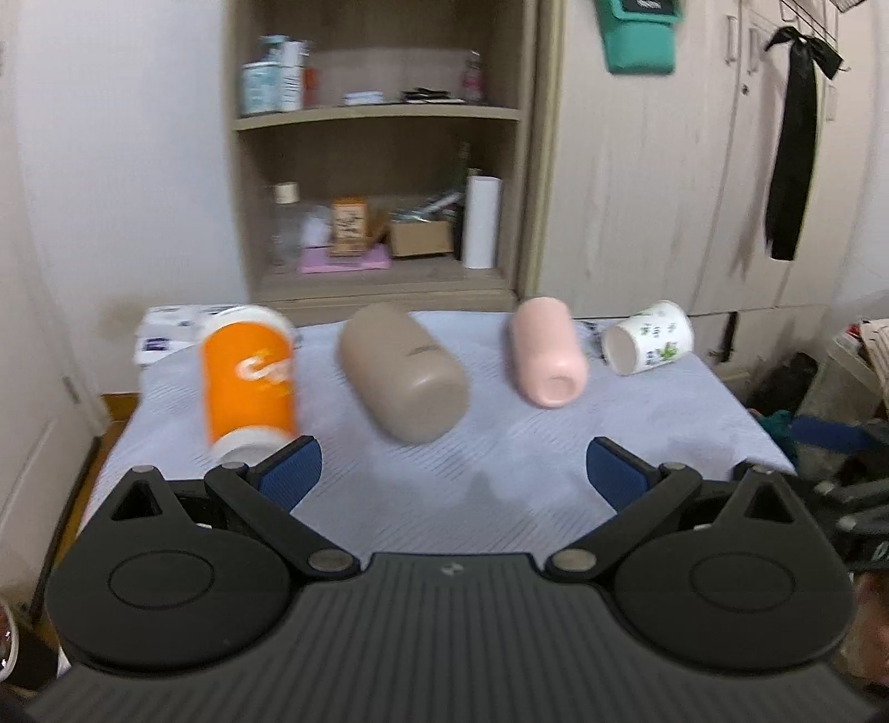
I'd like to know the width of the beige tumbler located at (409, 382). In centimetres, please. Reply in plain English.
I'd say 7.1 cm.
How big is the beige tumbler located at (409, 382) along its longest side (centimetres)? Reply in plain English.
About 11.9 cm.
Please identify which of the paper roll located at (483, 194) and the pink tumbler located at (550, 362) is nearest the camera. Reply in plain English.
That's the pink tumbler.
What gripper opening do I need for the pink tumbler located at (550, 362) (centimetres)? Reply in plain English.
About 5.8 cm across.
